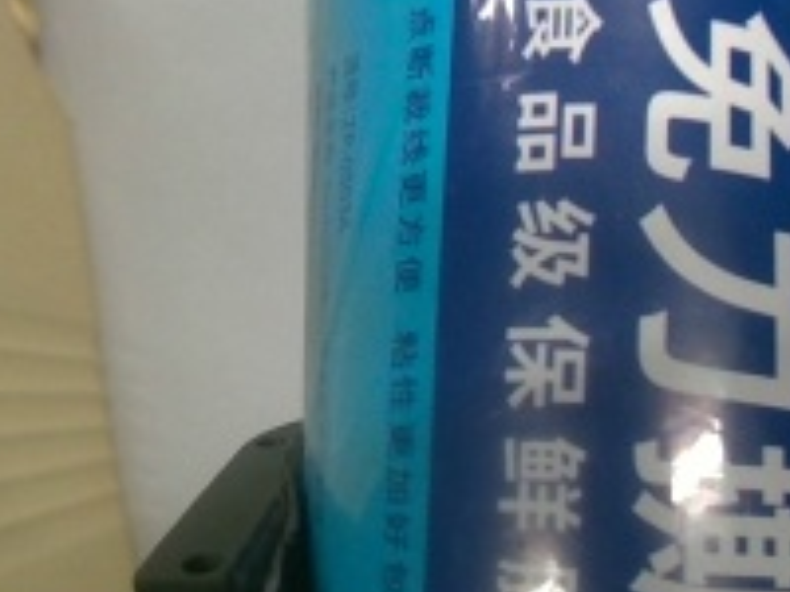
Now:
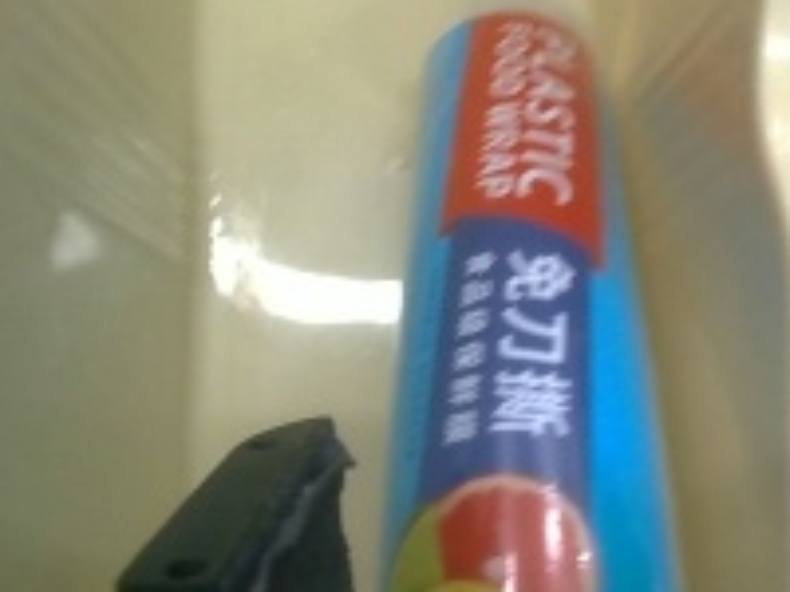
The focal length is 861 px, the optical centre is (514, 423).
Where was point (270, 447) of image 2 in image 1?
on the gripper
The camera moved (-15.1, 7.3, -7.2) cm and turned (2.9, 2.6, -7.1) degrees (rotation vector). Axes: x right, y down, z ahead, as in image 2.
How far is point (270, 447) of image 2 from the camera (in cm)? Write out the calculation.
In image 1: it moves with the camera, so can't triangulate
Estimated depth ~ 9.4 cm
